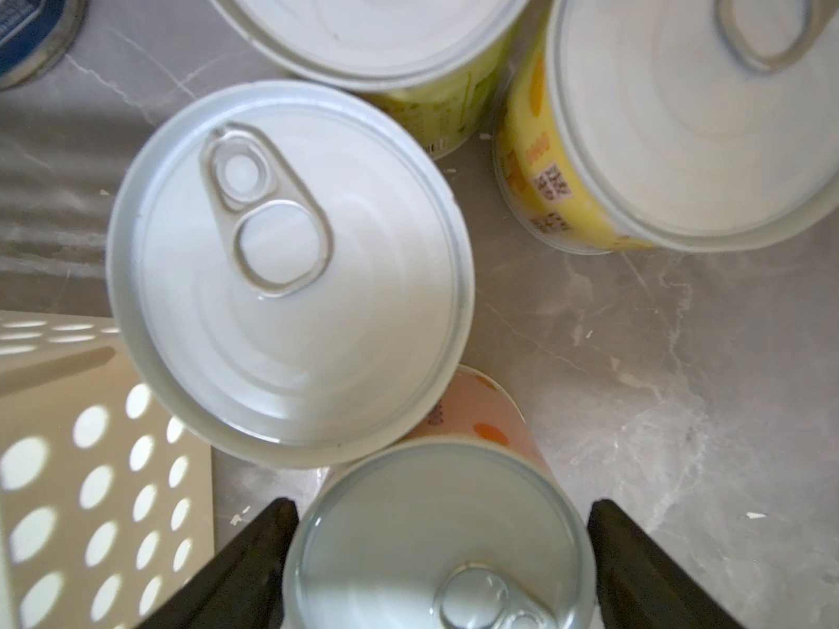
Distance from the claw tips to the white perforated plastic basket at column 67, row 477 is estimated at 8.3cm.
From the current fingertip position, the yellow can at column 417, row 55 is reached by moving 0.5cm left, 10.0cm up and 2.5cm forward.
